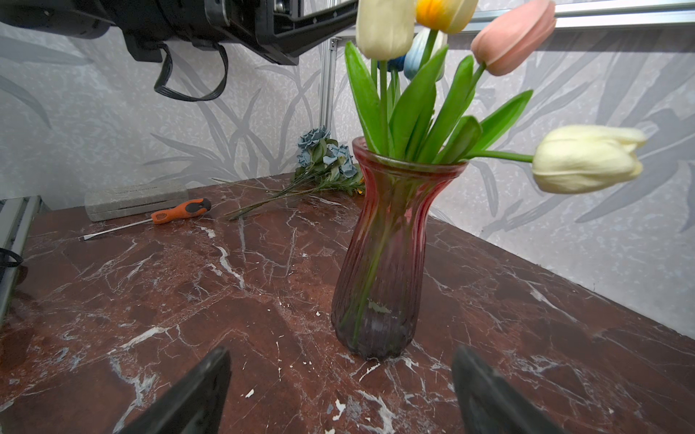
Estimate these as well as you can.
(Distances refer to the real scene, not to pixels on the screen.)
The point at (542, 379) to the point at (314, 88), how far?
86.1 cm
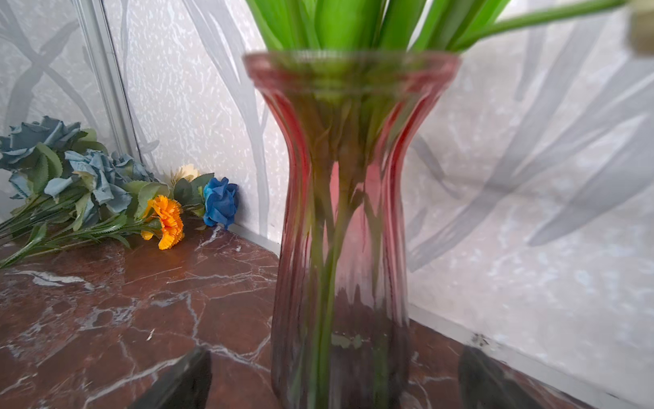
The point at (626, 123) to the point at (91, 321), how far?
46.9 cm
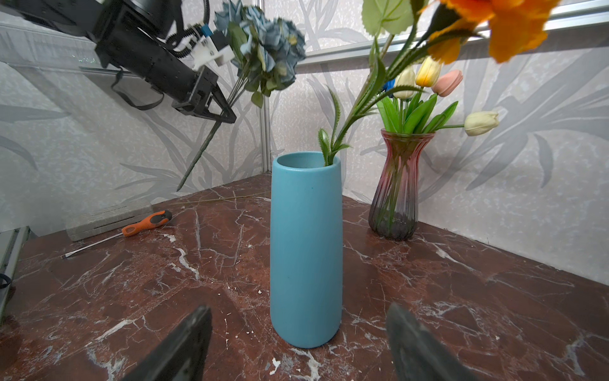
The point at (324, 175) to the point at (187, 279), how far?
31.8 cm
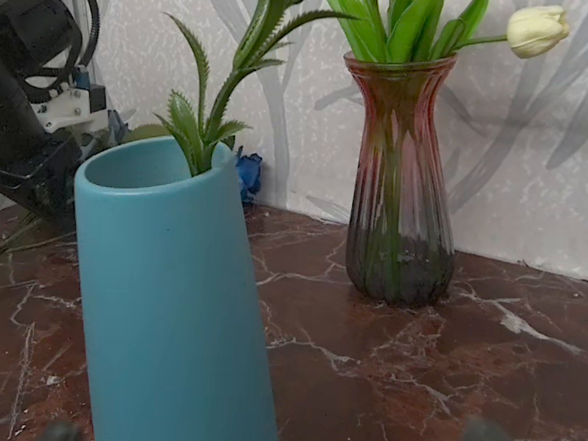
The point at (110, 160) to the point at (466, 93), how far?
45.7 cm
